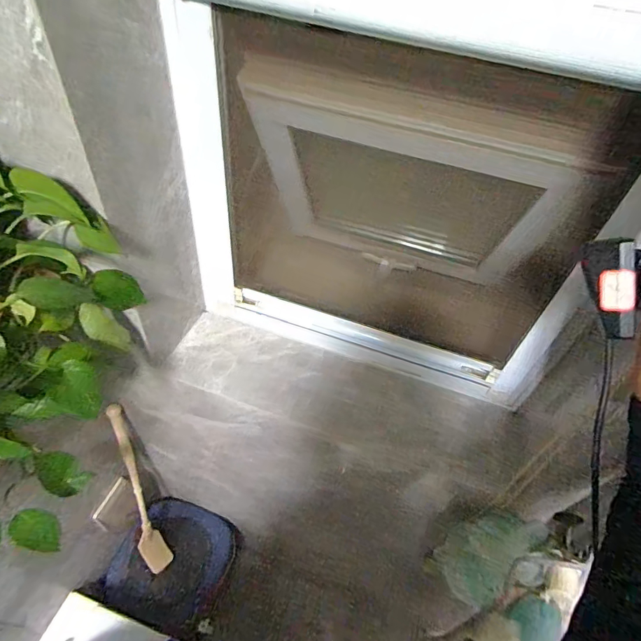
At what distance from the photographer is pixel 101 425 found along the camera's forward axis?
0.817m

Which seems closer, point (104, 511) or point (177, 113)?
point (177, 113)

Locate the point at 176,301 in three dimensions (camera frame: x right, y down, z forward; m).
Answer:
(-0.234, -0.031, 0.686)

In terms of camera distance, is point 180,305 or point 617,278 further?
point 180,305

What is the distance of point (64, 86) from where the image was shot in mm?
384

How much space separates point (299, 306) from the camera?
73.8 centimetres

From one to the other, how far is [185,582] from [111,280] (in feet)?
2.752

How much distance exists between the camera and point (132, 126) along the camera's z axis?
19.20 inches

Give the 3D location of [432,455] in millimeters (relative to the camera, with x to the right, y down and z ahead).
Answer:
(194, 235, 733)

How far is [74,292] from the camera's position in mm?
524

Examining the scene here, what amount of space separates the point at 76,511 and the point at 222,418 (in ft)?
1.351

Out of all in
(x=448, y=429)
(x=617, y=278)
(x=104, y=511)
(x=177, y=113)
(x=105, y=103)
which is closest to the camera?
(x=617, y=278)

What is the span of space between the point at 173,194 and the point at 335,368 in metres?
0.395

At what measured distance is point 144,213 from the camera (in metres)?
0.565

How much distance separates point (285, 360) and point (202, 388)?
0.478ft

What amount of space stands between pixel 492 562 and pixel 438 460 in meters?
0.164

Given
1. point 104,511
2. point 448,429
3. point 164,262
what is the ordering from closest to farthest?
point 164,262 < point 448,429 < point 104,511

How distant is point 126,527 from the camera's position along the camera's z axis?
97.1cm

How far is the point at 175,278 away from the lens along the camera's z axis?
2.263ft

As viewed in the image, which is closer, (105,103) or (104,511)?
(105,103)

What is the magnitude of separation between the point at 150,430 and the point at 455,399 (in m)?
0.627

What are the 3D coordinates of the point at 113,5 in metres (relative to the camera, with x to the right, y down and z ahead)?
(-0.199, -0.304, 0.406)

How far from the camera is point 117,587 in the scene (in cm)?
96.5
